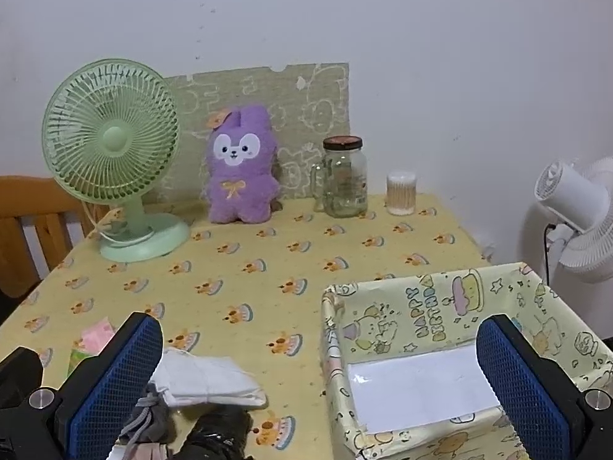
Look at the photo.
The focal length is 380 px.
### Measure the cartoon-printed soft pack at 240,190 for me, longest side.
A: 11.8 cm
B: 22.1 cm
B

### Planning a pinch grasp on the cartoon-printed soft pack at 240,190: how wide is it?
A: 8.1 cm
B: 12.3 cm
B

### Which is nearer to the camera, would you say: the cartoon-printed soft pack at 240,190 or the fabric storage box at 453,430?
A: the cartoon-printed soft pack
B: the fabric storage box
B

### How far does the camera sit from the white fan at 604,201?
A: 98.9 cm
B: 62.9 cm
B

